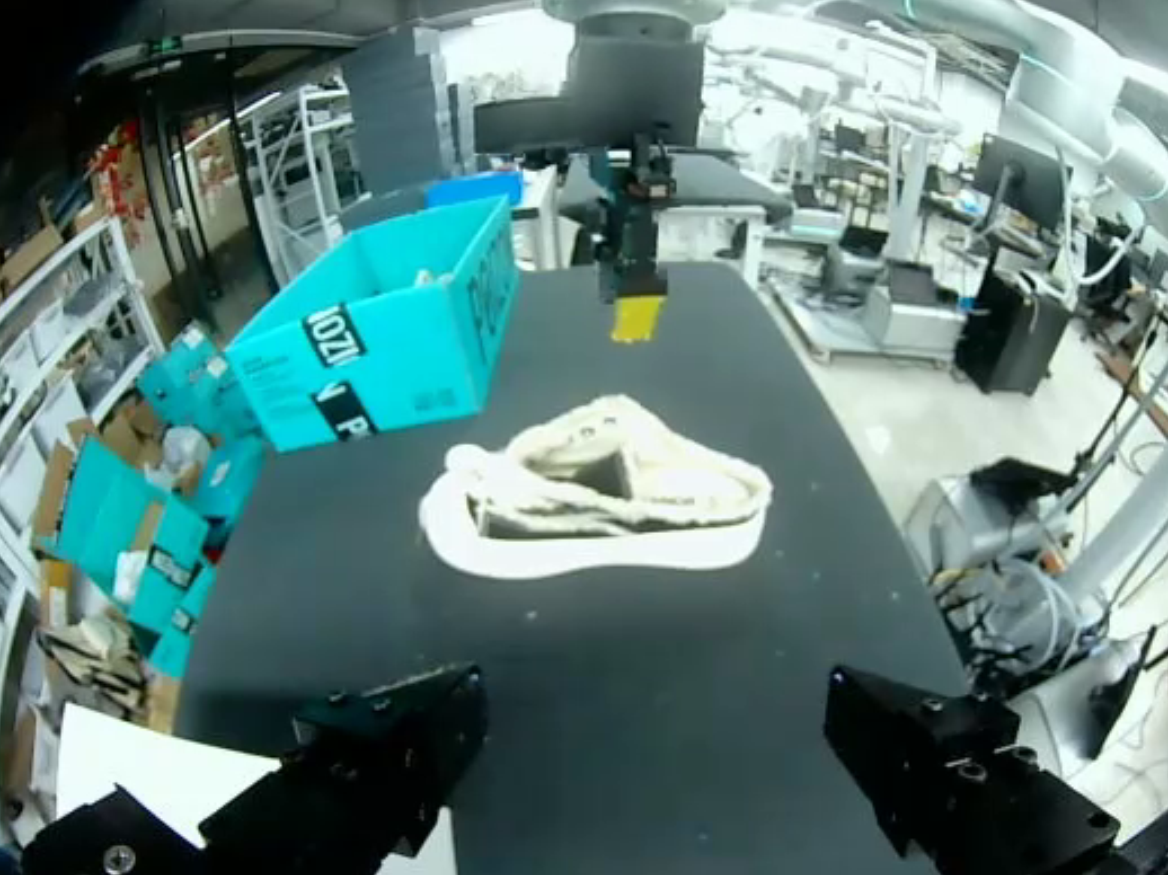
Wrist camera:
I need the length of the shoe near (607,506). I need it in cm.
25.9 cm.
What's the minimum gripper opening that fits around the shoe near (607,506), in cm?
11.7 cm.
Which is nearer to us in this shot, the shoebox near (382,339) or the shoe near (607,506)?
The shoe.
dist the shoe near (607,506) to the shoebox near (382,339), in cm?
30.1 cm.
